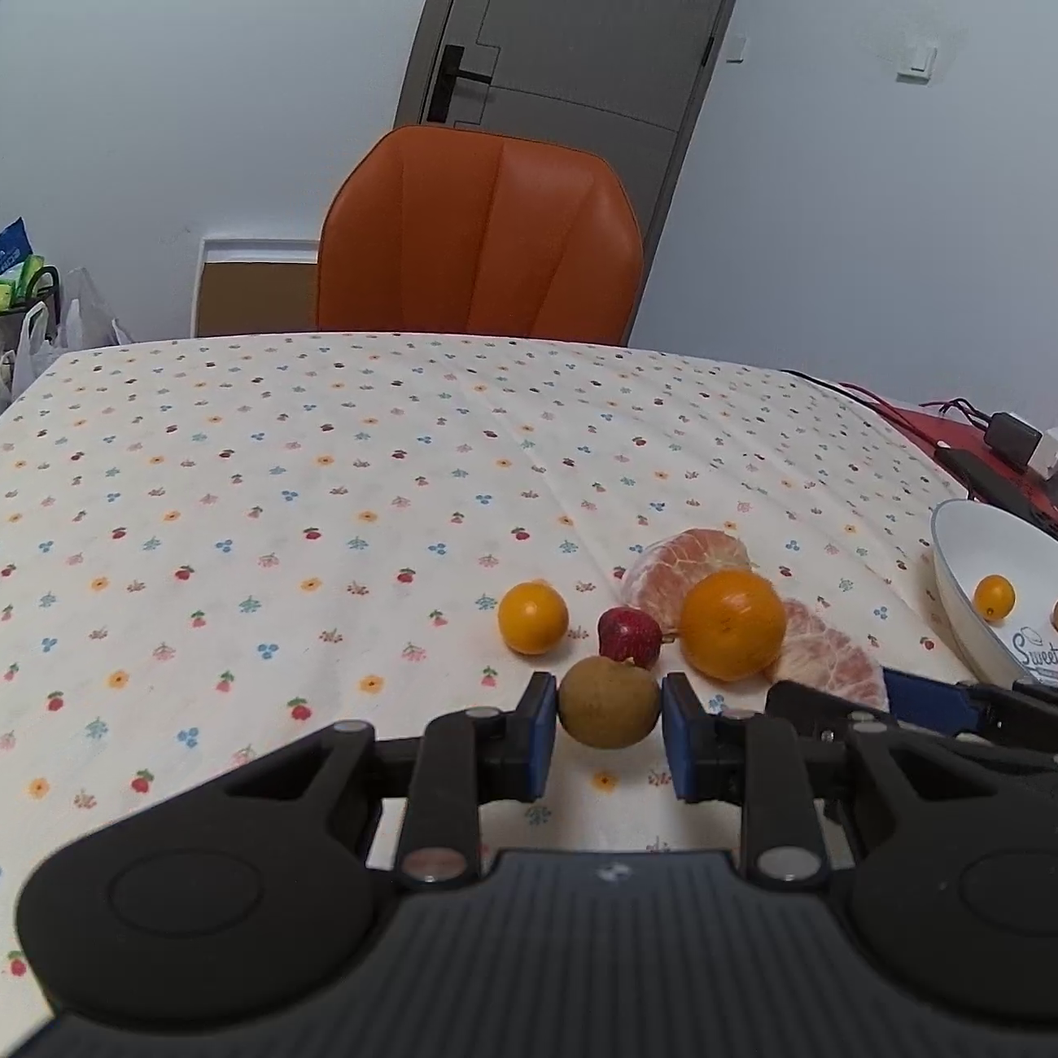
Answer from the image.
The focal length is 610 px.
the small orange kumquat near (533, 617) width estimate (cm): 2.4
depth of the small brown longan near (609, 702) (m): 0.146
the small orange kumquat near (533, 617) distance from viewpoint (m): 0.196
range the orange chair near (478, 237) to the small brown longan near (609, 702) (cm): 86.4
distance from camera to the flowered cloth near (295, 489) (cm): 23.8
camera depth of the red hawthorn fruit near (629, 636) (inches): 7.7
